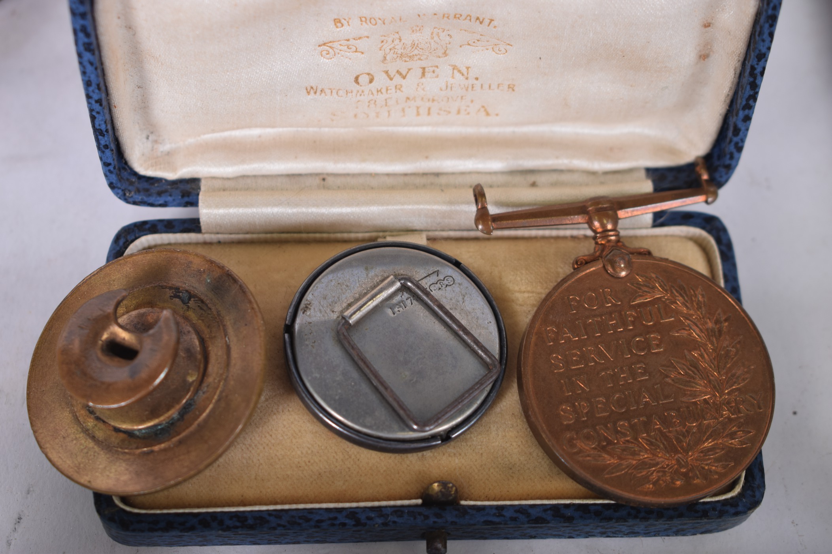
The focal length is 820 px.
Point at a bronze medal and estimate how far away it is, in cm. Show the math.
Position in the image: (640, 365)
Edge pixels: (565, 206), (702, 497)
Size in pixels = √((702 − 565)² + (497 − 206)²) = 322 px
Physical size ≈ 4.6 cm
Distance = focal length × physical size / size in pixels = 820 × 4.6 / 322 = 11.7 cm
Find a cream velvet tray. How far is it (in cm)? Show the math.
Position in the image: (376, 476)
Edge pixels: (122, 501), (717, 256)
Size in pixels = √((717 − 122)² + (501 − 256)²) = 643 px
Physical size ≈ 9.2 cm
Distance = focal length × physical size / size in pixels = 820 × 9.2 / 643 = 11.7 cm
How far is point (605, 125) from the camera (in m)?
0.14
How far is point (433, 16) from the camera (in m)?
0.12
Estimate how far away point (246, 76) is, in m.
0.12
